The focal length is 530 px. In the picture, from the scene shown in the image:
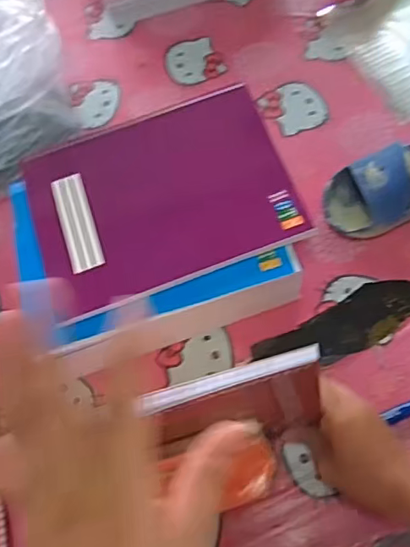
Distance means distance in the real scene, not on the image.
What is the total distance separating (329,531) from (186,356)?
20.9 centimetres

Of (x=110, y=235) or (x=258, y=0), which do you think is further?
(x=258, y=0)

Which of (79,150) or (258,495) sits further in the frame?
(79,150)

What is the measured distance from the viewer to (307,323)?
1.712 ft

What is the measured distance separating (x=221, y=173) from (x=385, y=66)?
11.36 inches

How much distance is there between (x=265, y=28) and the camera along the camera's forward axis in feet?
2.377

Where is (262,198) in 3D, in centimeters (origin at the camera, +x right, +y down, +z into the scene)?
(5.8, -7.2, 51.6)

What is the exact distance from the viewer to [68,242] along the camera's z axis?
1.751ft

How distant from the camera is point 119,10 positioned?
76.4 centimetres

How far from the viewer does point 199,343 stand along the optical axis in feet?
1.764

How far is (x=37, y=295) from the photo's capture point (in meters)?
0.521

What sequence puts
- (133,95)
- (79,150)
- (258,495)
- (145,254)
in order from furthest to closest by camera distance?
1. (133,95)
2. (79,150)
3. (145,254)
4. (258,495)

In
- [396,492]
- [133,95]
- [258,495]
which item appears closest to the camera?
[396,492]

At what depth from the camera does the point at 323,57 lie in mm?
683

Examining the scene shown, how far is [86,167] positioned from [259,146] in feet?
0.580

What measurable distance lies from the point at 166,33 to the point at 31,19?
21.6cm

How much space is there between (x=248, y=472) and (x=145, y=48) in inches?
22.90

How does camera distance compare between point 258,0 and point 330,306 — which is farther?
point 258,0

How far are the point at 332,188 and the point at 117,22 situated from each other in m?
0.416

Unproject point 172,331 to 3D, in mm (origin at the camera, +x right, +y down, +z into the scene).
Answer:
(-29, 60, 543)

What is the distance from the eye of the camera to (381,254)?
541 millimetres

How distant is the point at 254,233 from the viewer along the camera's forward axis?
1.657 feet

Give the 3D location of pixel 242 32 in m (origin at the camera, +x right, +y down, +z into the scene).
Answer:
(0.055, -0.324, 0.727)
